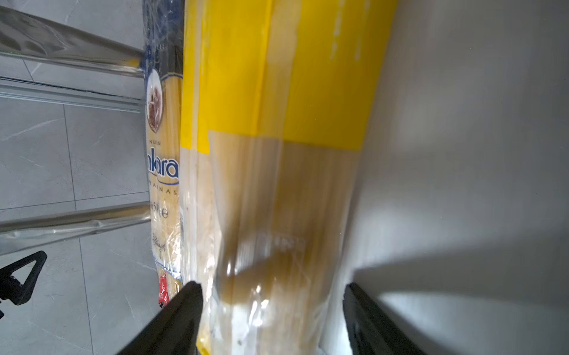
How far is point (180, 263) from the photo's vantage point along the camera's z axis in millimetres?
200

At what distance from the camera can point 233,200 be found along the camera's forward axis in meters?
0.085

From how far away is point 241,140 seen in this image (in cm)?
7.9

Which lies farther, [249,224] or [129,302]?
[129,302]

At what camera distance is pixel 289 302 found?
0.086 metres

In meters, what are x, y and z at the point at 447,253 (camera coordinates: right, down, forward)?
(0.061, 0.025, 0.069)

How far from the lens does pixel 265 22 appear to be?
0.070 metres

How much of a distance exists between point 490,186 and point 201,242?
6.14 inches

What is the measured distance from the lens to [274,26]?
6.9cm

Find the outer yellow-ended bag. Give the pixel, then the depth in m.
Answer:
(277, 123), 0.074 m

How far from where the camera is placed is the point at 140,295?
710 mm

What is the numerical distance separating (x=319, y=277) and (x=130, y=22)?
0.474 meters

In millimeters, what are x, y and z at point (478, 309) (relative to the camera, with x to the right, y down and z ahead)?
(67, 40, 64)

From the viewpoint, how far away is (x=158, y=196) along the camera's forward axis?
0.213 metres

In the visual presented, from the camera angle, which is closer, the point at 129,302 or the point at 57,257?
the point at 57,257

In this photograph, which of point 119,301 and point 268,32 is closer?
point 268,32

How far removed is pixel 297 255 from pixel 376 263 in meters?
0.036

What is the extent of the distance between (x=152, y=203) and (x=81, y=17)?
1.117ft
